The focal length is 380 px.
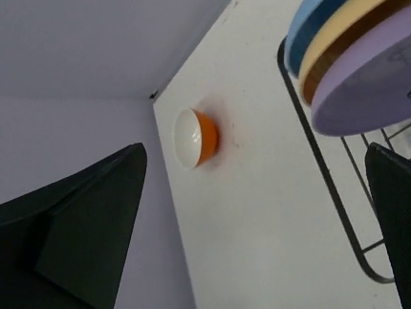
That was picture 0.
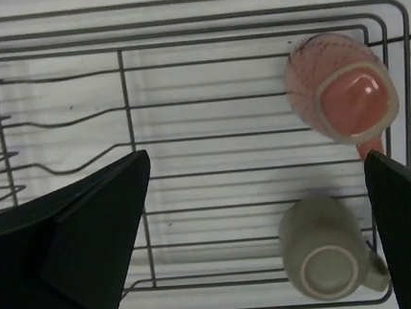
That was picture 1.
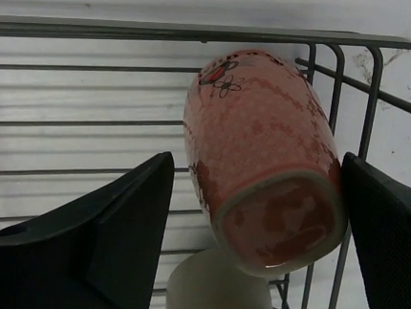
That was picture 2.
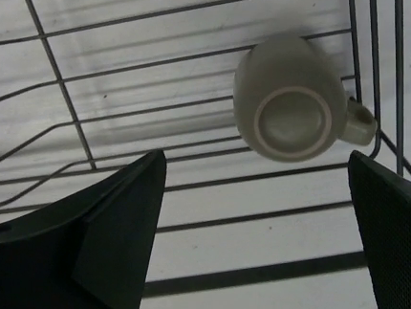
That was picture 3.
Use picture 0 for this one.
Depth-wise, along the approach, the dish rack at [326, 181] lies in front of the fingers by 15.7 centimeters.
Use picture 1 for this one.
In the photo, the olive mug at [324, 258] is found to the right of the gripper.
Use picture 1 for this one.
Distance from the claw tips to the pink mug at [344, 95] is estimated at 7.0 centimeters.
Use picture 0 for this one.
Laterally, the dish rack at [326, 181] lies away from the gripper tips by 9.4 centimeters to the right.
